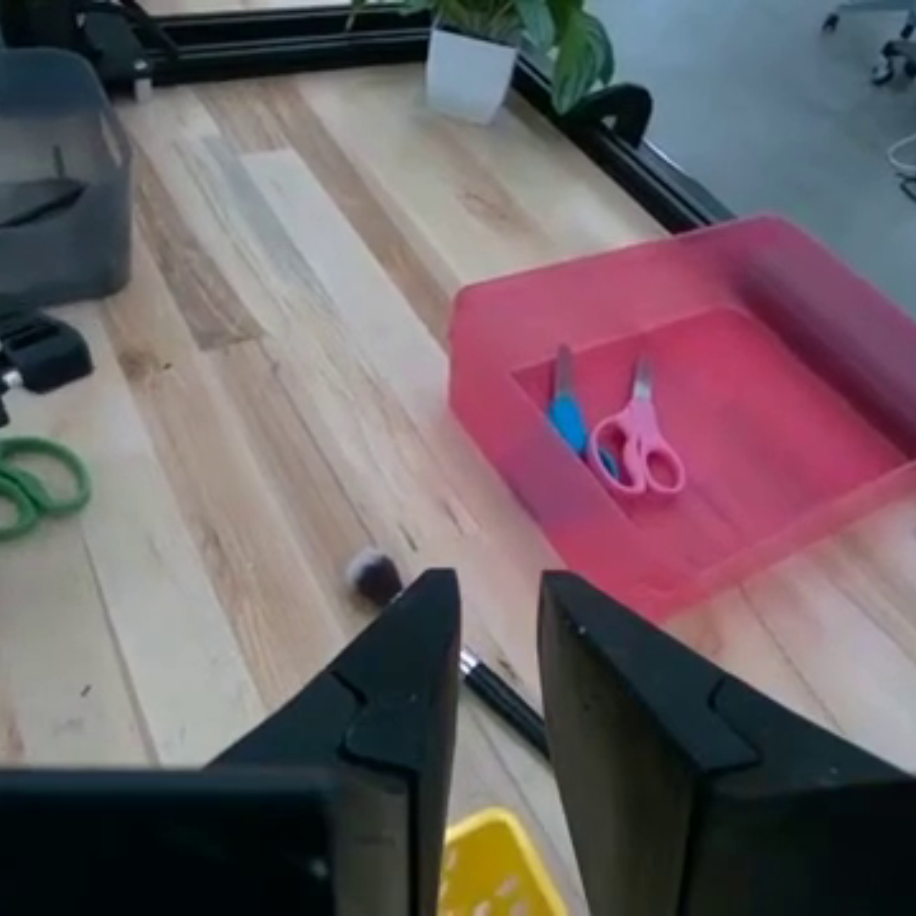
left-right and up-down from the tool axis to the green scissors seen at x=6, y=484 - left 20.2 cm, down 8.7 cm
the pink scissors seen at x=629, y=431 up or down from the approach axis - down
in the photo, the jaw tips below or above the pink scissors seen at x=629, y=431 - below
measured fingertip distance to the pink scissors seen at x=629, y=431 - 36.2 cm
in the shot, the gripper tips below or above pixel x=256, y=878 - above
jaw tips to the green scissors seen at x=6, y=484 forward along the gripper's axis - 25.5 cm
